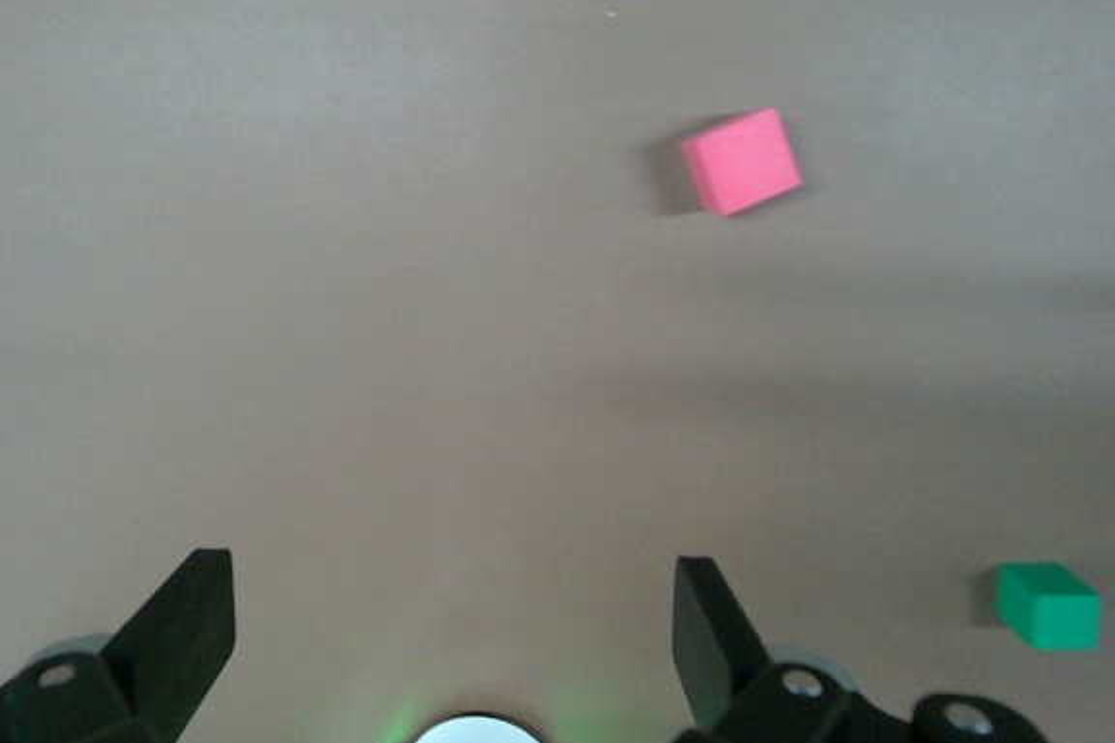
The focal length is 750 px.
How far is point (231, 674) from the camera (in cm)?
71.5
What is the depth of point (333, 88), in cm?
59.6
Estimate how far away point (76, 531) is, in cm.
69.2
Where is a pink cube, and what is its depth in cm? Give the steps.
Pixel: (742, 163)
Endpoints: (727, 122), (757, 202)
Span in the image = √((757 − 727)² + (202 − 122)²) = 85 px
Actual span ≈ 6.1 cm
Depth = focal length × actual span / span in the image = 750 × 6.1 / 85 = 53.8 cm
